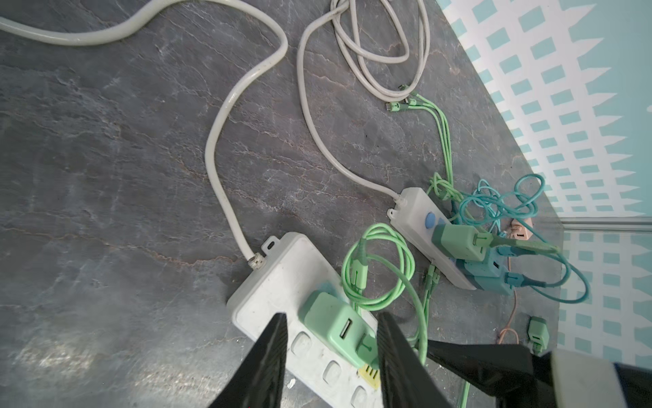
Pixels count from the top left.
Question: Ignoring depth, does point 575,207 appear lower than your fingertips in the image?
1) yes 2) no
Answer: 2

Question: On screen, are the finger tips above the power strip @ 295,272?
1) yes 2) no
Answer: 2

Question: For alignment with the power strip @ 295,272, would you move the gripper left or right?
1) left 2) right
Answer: 1

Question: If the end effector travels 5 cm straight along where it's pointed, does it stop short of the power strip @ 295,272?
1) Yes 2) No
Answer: 1

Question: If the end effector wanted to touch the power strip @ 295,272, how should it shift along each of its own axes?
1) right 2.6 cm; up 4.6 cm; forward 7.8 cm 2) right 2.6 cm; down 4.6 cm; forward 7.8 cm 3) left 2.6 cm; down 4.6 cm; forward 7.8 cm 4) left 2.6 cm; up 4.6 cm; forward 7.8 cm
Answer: 3

